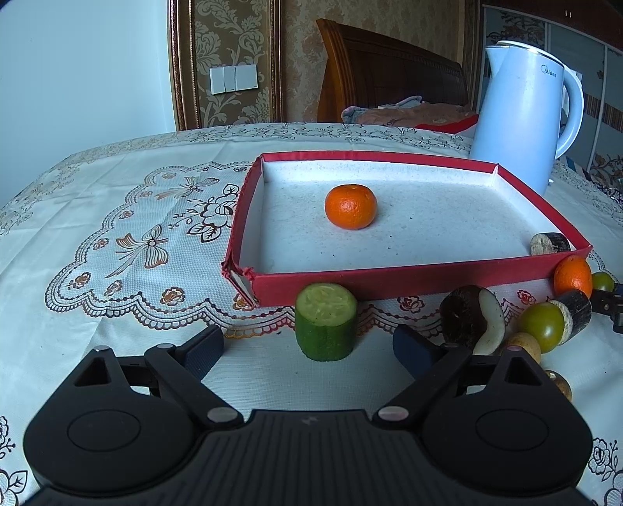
[request] Let me know the depth of the orange near 349,204. Give it in mm. Roughly is fine. Format: JSON
[reply] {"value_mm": 228}
[request] How much jaw opening does the orange near 349,204 require? Give it in mm. Roughly is fine. Format: JSON
[reply] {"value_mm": 43}
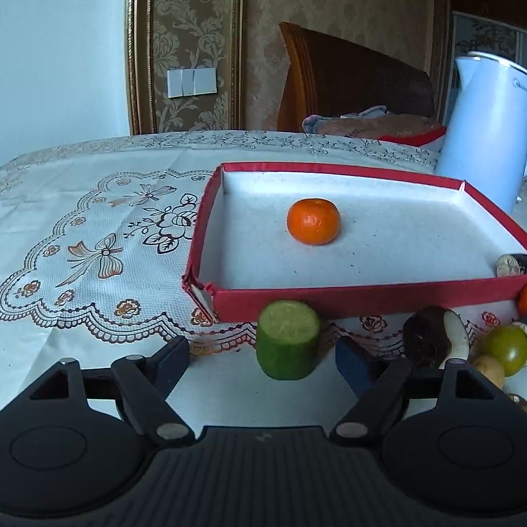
[request] Let me know the depth of the white kettle near 486,141. Give it in mm. Roughly is fine. Format: JSON
[reply] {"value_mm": 318}
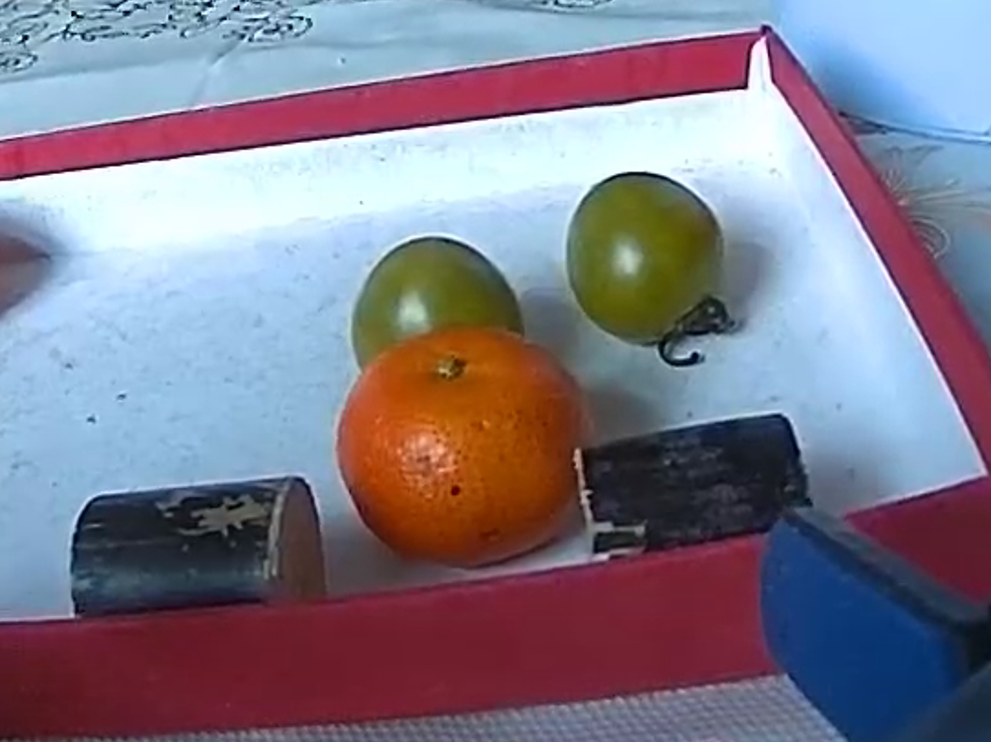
[request] Let me know the depth of the round green tomato near 648,242. Give it in mm. Roughly is fine. Format: JSON
[reply] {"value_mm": 272}
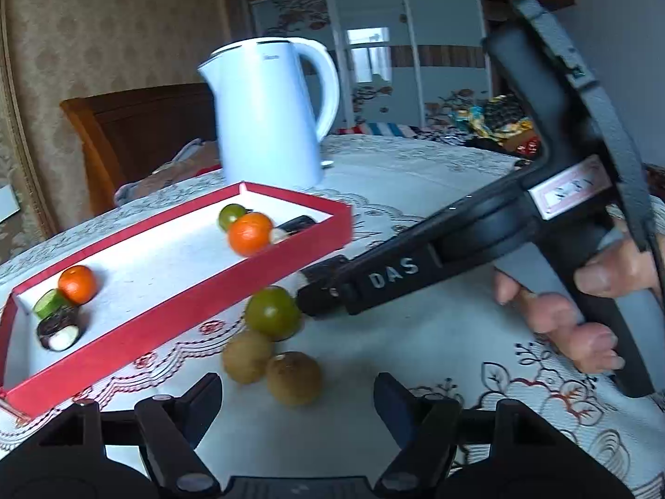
[request] Let me know the depth of the red tray near 137,293. Give it in mm. Roughly is fine. Format: JSON
[reply] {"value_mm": 298}
